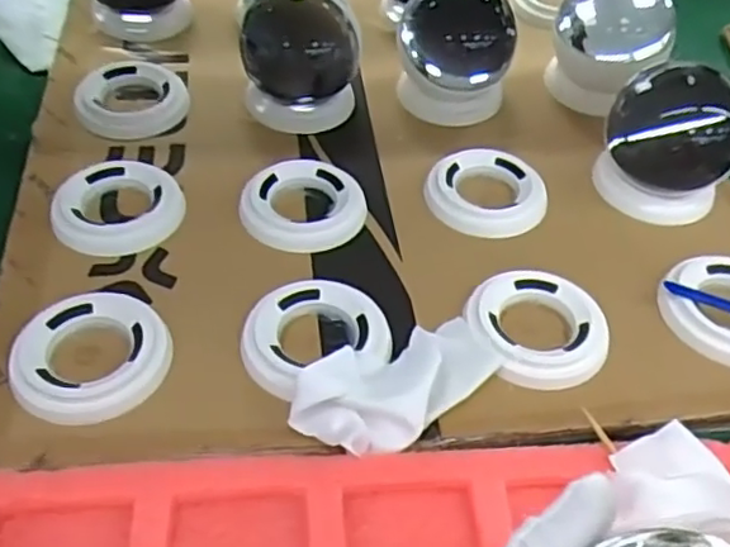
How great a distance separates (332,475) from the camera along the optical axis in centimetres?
31.7

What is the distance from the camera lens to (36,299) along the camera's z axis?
1.270 ft

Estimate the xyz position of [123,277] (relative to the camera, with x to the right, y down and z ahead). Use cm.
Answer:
(-12.8, 0.2, 39.8)

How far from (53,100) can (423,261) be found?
0.27 meters

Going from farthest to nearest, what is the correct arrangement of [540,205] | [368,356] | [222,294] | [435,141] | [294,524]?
[435,141] > [540,205] > [222,294] > [368,356] > [294,524]

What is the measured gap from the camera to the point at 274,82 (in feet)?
1.53

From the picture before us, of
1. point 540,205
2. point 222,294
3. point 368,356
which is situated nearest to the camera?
point 368,356

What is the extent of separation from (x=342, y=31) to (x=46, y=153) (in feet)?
0.66

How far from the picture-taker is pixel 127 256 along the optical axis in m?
0.41

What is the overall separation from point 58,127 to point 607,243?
35.2cm

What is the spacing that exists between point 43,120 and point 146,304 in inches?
7.24

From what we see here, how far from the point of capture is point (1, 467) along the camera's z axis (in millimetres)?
314

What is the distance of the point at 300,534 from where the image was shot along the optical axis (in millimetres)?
302

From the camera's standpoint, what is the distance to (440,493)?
316 mm

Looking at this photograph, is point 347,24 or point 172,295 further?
point 347,24

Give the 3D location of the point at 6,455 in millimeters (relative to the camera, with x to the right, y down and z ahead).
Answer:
(-154, 78, 323)

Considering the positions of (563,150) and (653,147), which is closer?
(653,147)

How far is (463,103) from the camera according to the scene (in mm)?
524

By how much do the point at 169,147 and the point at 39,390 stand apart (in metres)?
0.20

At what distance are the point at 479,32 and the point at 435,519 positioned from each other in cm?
31.2

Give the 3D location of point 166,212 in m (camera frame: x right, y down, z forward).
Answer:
(-0.114, -0.035, 0.431)

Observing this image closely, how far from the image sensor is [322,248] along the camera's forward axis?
0.42 meters

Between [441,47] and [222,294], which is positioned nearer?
[222,294]
